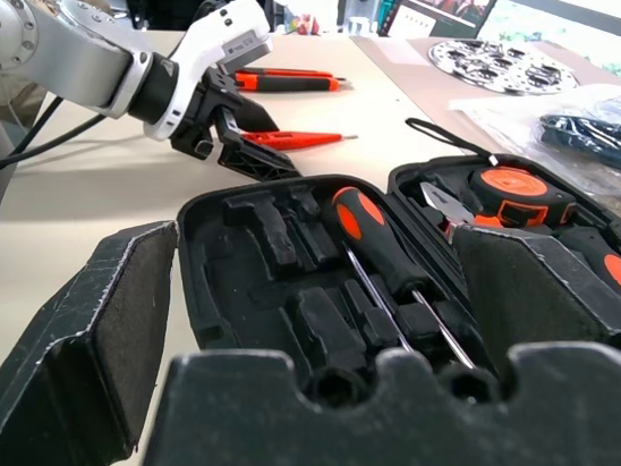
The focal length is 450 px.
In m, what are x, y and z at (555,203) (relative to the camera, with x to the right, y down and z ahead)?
(0.166, -0.020, 0.310)

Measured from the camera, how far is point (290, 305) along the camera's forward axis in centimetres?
23.8

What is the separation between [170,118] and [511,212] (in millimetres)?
240

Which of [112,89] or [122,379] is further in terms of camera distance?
[112,89]

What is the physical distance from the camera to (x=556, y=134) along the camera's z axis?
434mm

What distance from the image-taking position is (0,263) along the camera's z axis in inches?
10.07

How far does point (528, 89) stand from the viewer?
58.2 cm

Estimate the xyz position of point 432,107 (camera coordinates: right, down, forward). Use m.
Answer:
(0.137, -0.142, 0.508)

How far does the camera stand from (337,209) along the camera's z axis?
0.294 metres

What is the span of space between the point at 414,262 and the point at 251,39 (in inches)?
7.05

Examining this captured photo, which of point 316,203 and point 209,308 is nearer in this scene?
point 209,308

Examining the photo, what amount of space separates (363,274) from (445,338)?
0.180 feet

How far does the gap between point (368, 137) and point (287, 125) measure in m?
0.079

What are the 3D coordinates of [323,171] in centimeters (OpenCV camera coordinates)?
(1.0, -5.1, 37.1)

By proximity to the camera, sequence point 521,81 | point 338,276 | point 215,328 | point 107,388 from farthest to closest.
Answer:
point 521,81
point 338,276
point 215,328
point 107,388

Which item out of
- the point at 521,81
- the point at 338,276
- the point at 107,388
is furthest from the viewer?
the point at 521,81

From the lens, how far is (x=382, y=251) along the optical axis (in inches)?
10.32

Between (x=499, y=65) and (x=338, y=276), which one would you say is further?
(x=499, y=65)

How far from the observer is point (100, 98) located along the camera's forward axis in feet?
0.916

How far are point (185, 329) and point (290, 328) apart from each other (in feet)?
0.184

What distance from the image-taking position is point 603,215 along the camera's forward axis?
1.026ft

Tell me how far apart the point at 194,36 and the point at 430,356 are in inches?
9.83

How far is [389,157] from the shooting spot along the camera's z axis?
1.325 feet
